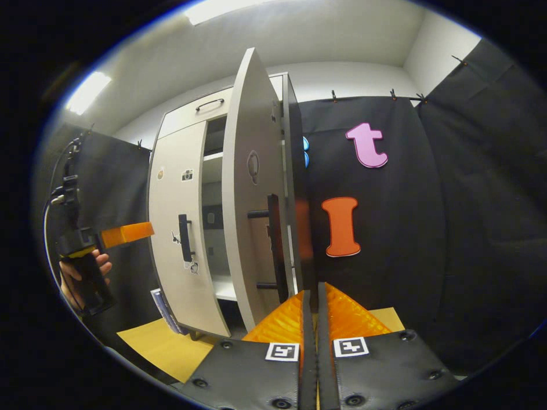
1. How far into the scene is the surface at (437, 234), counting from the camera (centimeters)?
About 61.1cm
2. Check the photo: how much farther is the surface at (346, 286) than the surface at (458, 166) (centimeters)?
About 29.2cm
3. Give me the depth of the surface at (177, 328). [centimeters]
About 56.7cm
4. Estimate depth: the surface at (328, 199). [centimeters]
About 85.6cm
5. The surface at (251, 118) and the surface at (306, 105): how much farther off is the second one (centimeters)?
About 71.9cm
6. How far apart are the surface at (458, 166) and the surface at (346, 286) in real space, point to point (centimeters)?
About 86.9cm
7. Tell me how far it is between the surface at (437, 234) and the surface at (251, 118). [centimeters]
About 93.1cm
